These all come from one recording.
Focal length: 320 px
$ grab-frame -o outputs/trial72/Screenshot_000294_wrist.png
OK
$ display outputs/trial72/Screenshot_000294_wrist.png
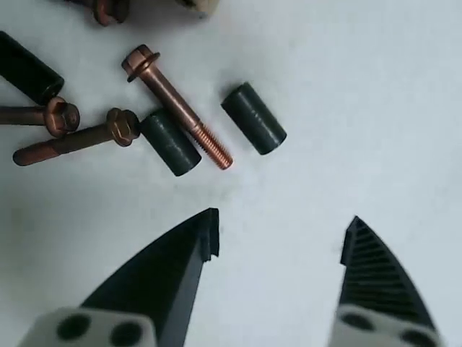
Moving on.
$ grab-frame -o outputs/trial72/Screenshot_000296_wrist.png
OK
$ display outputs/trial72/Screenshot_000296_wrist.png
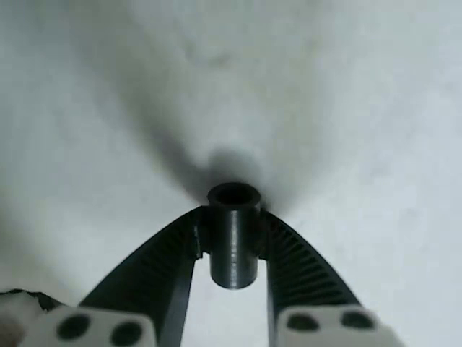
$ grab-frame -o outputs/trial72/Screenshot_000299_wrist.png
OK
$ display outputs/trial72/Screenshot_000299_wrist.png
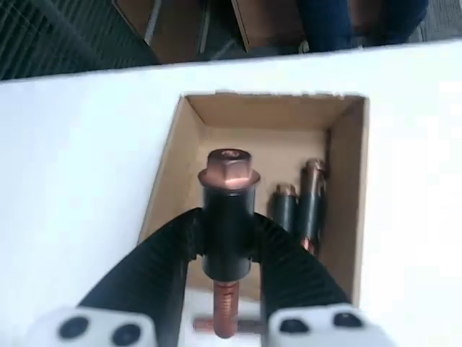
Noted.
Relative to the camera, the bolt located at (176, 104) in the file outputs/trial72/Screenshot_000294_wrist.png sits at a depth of 15.7cm.
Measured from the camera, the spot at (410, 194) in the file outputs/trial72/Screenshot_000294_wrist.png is 18.3cm away.
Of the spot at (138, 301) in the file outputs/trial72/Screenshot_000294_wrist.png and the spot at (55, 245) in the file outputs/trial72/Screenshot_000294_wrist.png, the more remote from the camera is the spot at (55, 245) in the file outputs/trial72/Screenshot_000294_wrist.png.
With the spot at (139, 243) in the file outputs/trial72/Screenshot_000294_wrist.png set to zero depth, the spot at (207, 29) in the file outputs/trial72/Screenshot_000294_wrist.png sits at -5.2cm.
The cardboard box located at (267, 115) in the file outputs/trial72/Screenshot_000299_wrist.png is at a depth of 28.2cm.
